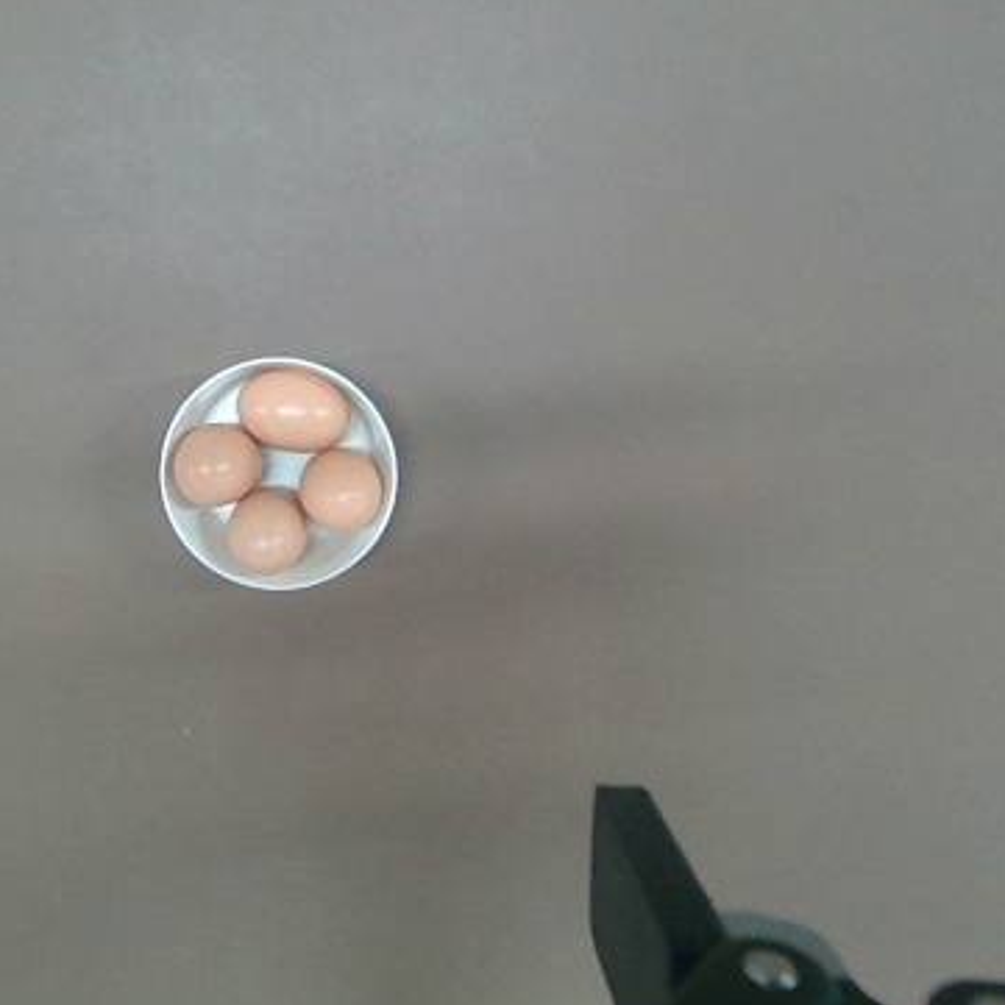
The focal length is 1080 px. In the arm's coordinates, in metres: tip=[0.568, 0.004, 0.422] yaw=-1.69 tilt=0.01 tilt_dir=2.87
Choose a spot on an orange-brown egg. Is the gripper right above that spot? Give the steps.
Orange-brown egg: at (290, 410)
Spot straight below the gripper: (330, 439)
Gap right in the picture ≈ -0.019 m
Gap up in the picture ≈ 0.016 m
Picture right, in the arm's axes = (cos(yaw), sin(yaw)) = (cos(-1.69), sin(-1.69)) = (-0.119, -0.993)
Picture up, in the arm's axes = (-sin(yaw), cos(yaw)) = (0.993, -0.119)
Move = gap right × picture right + gap up × picture up = -0.019 × (-0.119, -0.993) + 0.016 × (0.993, -0.119) = (0.018, 0.017) m
Target = tip + move = (0.568, 0.004) + (0.018, 0.017) = (0.586, 0.021) m
Distance to move = √(0.018² + 0.017²) = 0.025 m
Lined up (within 0.02 m)? 0.025 ≥ 0.02, so no
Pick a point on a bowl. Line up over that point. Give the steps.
Bowl: at (329, 552)
Spot straight below the gripper: (330, 439)
Gap right in the picture ≈ -0.001 m
Gap up in the picture ≈ -0.060 m
Picture right, in the arm's axes = (cos(yaw), sin(yaw)) = (cos(-1.69), sin(-1.69)) = (-0.119, -0.993)
Picture up, in the arm's axes = (-sin(yaw), cos(yaw)) = (0.993, -0.119)
Move = gap right × picture right + gap up × picture up = -0.001 × (-0.119, -0.993) + (-0.060) × (0.993, -0.119) = (-0.059, 0.008) m
Target = tip + move = (0.568, 0.004) + (-0.059, 0.008) = (0.509, 0.012) m
Distance to move = √((-0.059)² + 0.008²) = 0.060 m
Lined up to begin with (within 0.02 m)? 0.060 ≥ 0.02, so no
